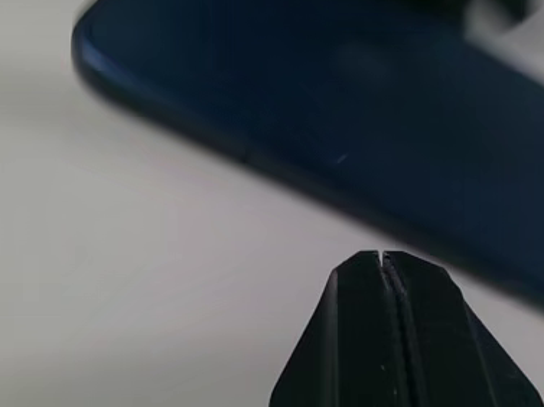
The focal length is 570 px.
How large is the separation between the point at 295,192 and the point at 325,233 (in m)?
0.012

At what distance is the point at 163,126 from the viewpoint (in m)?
0.123

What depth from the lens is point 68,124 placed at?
0.124 metres

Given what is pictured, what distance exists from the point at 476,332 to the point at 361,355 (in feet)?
0.049

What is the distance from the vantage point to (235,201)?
12.6 cm

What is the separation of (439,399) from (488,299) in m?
0.074

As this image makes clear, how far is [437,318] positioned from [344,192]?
0.162 feet

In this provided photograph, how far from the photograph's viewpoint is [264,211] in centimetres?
12.7

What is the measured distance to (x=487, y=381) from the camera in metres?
0.061

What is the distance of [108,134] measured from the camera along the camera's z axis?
0.125 meters

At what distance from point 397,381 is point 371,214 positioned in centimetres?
5.8

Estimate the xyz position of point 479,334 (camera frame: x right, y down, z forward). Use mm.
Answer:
(25, 16, 66)

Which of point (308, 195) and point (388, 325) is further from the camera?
point (308, 195)

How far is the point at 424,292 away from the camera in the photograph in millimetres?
74

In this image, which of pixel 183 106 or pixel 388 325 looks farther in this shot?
pixel 183 106

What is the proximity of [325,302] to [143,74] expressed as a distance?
0.067m

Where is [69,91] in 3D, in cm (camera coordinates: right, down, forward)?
(-4.3, -2.4, 12.8)

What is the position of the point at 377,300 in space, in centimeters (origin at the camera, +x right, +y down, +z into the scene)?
(1.4, 1.3, 7.3)

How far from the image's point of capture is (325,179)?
0.115 metres

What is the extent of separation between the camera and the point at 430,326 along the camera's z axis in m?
0.068
